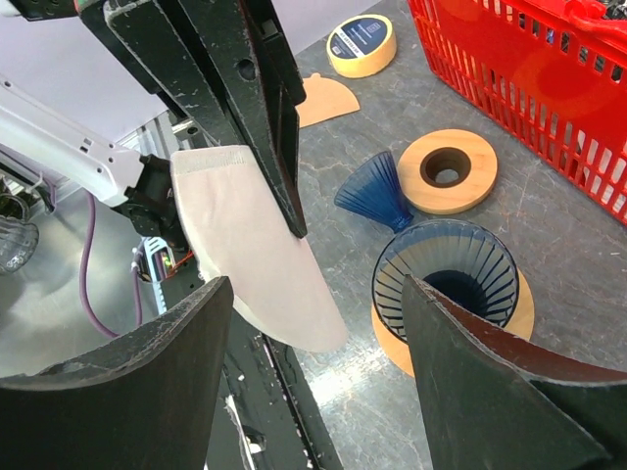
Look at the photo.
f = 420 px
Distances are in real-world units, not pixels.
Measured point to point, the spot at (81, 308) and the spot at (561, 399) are 72.7 centimeters apart.
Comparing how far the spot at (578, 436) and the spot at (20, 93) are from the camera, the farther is the spot at (20, 93).
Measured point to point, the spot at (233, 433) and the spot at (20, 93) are 42.6 centimeters apart.
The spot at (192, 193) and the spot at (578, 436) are 14.2 centimeters apart.
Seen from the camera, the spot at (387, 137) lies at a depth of 60.4 centimeters.
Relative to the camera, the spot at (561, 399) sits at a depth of 5.1 centimeters.
